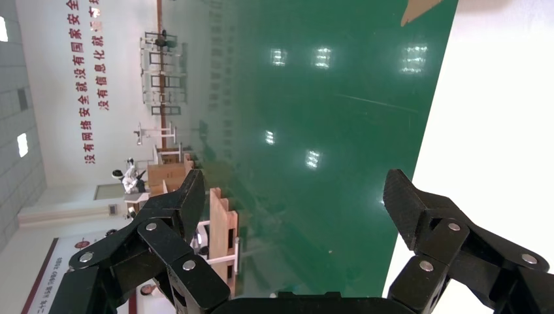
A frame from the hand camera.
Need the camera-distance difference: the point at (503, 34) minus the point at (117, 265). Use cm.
around 14.8 cm

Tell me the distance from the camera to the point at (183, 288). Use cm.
around 8.0 cm

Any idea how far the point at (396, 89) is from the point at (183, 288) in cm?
around 37.0 cm

